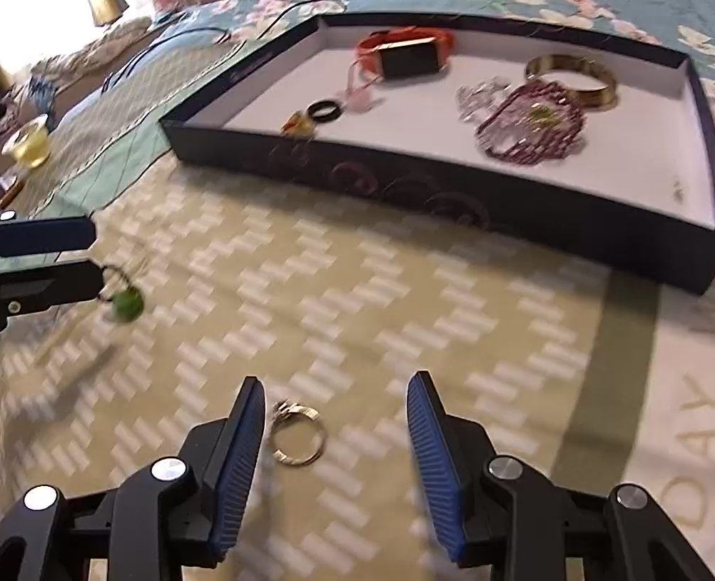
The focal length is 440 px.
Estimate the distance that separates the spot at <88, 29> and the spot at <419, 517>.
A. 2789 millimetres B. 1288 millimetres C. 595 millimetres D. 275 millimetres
A
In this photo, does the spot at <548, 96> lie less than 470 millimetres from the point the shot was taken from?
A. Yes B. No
A
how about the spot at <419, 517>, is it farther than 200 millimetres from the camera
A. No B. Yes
A
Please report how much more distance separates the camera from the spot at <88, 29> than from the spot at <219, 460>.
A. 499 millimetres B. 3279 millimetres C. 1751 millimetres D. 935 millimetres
C
